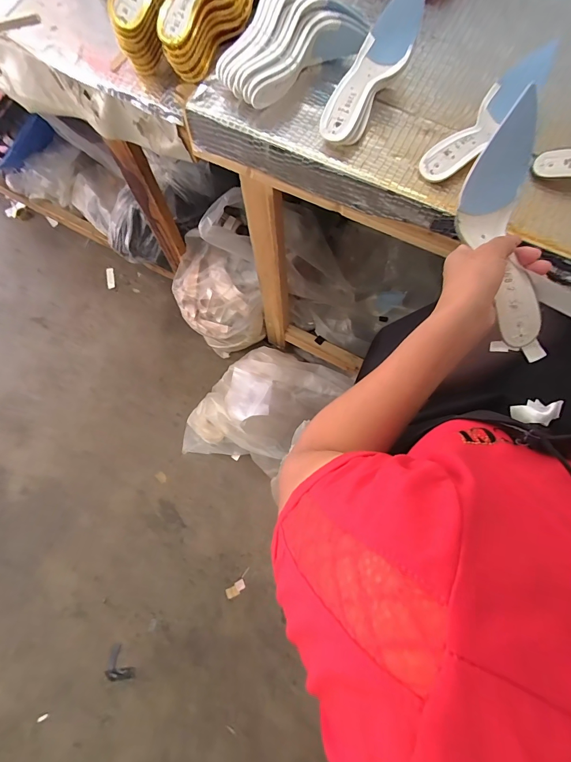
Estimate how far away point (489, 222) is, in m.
0.33
